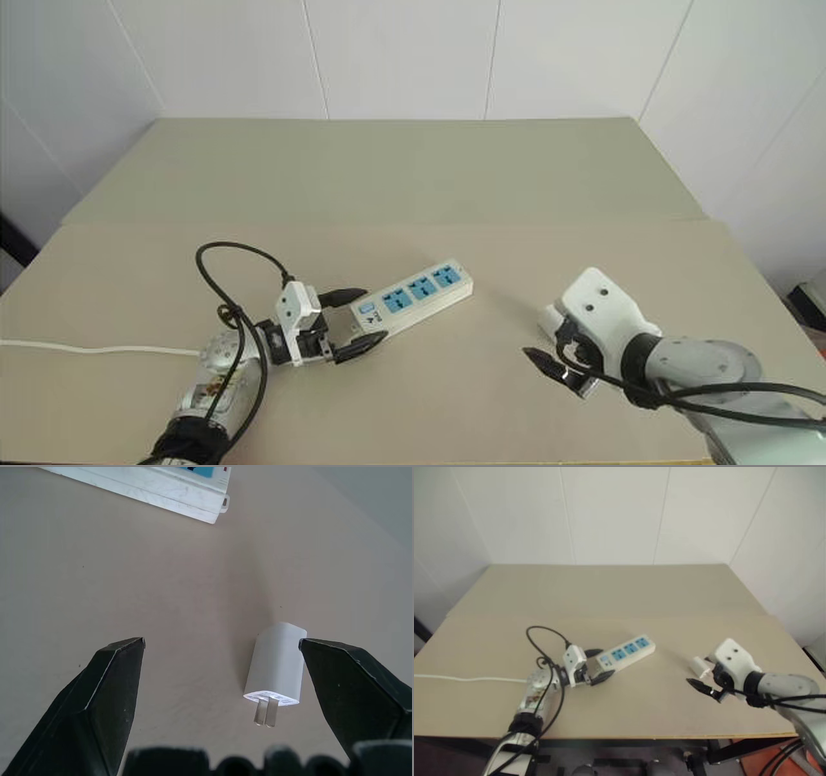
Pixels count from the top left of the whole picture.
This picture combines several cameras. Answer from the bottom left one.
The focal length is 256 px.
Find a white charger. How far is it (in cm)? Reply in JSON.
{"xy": [279, 666], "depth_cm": 17.1}
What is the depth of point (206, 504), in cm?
21.0
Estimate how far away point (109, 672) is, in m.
0.07
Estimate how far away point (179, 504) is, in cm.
21.3
